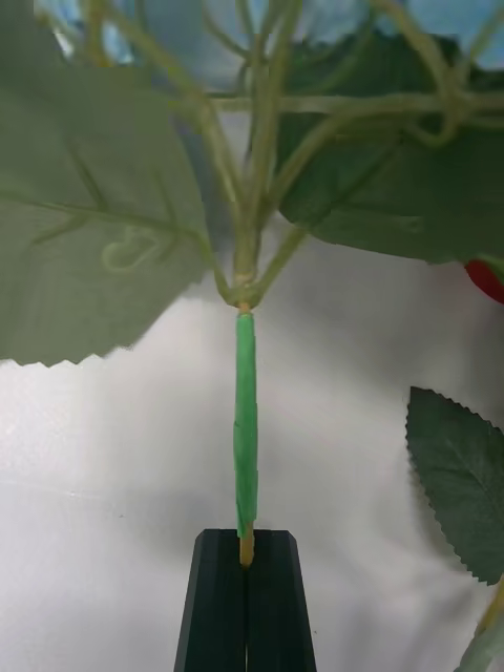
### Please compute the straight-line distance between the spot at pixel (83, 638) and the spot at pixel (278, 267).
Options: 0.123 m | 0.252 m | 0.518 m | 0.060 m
0.123 m

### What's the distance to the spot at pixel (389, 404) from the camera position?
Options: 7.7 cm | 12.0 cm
12.0 cm

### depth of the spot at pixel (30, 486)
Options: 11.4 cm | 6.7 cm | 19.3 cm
11.4 cm

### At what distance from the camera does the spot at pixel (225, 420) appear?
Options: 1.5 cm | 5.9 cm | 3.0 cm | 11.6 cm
11.6 cm

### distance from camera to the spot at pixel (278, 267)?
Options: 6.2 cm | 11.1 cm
11.1 cm

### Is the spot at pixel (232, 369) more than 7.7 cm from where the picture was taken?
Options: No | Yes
Yes

